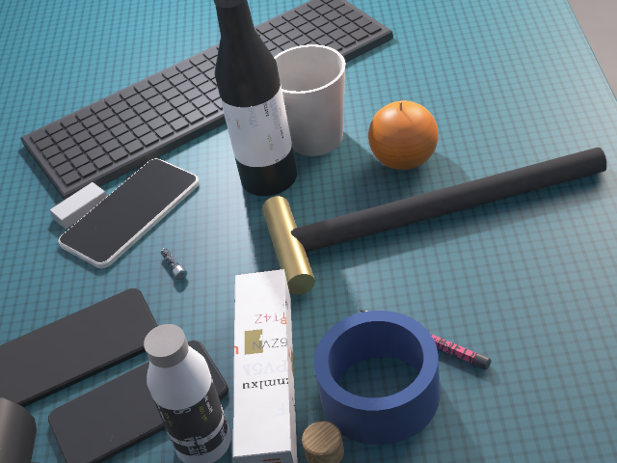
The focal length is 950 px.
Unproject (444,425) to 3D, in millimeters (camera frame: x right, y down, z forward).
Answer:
(109, 155, 757)

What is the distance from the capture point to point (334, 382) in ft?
2.436

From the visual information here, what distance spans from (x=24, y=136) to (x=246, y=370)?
0.469 m

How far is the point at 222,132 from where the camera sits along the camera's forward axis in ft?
3.486

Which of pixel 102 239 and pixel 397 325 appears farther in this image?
pixel 102 239

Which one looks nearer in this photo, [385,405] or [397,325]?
[385,405]

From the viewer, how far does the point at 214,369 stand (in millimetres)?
817

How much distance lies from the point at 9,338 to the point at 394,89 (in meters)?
0.496

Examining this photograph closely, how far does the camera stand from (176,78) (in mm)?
1119

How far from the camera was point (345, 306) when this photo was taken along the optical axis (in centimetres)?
85.9

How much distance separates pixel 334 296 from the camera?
86.9cm

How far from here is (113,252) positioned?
937 mm

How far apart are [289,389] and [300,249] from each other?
0.538 feet

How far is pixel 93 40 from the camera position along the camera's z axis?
1.236m

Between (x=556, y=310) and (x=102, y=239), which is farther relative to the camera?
(x=102, y=239)

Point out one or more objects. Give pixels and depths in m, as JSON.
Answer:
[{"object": "keyboard", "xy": [180, 100], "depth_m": 1.086}, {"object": "bottle", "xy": [185, 396], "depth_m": 0.697}]

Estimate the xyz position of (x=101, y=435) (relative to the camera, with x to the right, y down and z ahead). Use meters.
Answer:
(-0.171, 0.168, 0.785)

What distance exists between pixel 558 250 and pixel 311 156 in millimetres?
283
